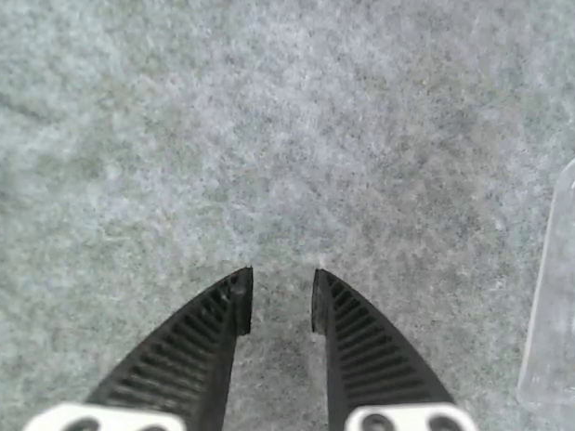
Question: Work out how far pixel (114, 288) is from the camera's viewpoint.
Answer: I'd say 14.5 centimetres.

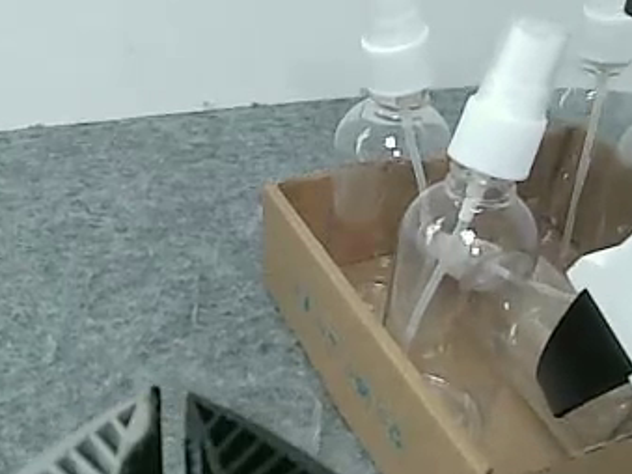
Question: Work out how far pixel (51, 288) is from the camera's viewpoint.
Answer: I'd say 36.4 centimetres.

